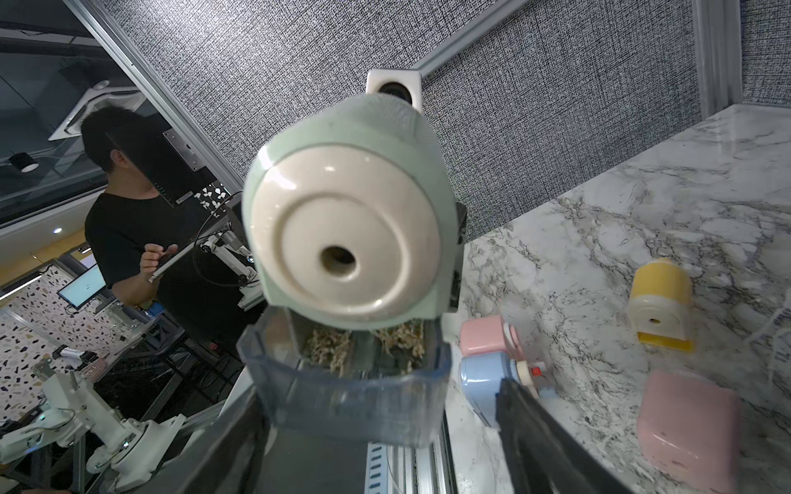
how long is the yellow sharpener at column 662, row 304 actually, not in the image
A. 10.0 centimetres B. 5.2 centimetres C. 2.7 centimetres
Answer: A
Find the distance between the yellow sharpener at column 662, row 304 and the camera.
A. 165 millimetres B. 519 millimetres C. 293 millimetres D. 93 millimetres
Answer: C
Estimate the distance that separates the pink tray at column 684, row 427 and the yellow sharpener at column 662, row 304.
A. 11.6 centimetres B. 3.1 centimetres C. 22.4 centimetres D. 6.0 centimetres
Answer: A
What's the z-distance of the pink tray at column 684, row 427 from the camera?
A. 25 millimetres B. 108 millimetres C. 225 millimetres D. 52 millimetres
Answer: C
